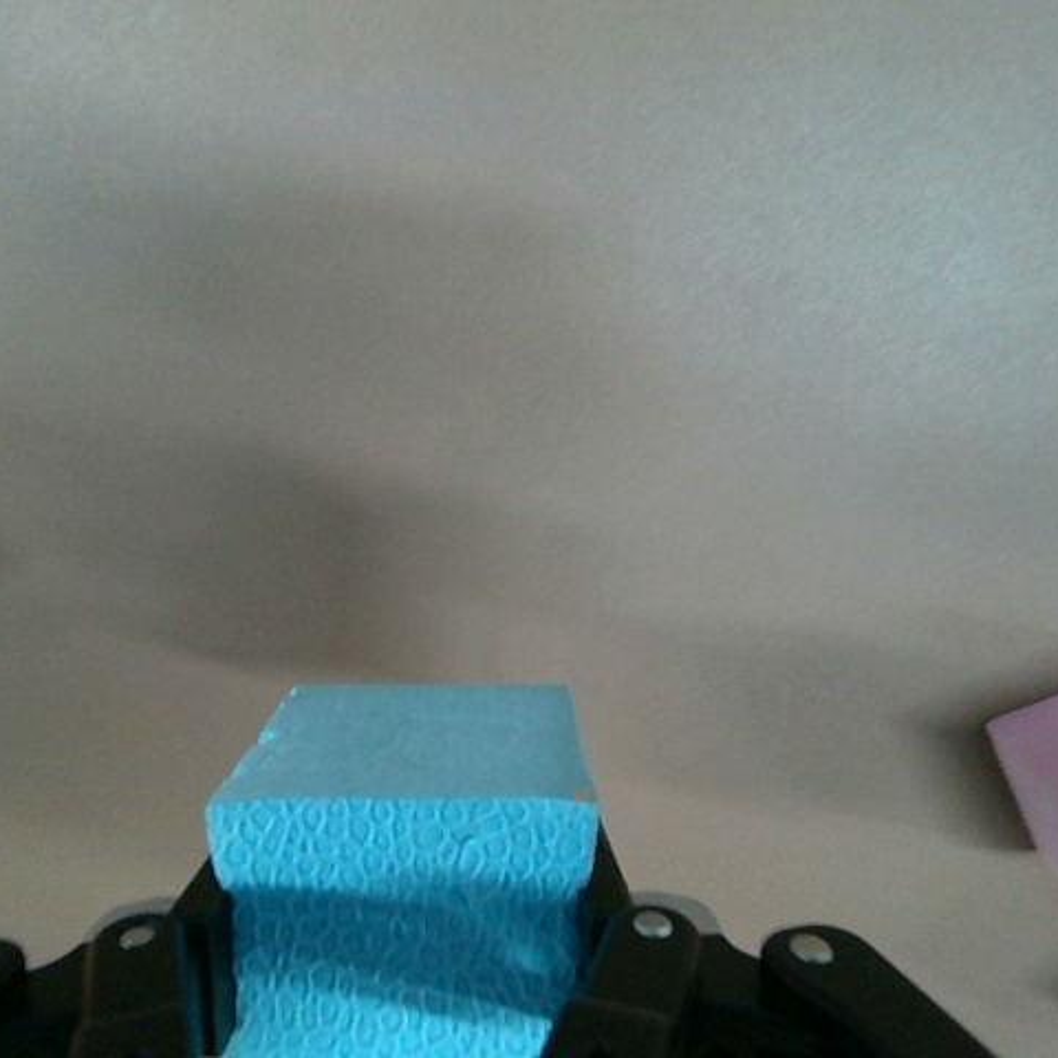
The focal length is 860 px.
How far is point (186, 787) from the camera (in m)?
0.333
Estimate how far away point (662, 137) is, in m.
0.243
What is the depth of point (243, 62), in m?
0.248
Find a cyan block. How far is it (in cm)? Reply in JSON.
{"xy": [404, 832], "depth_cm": 12.2}
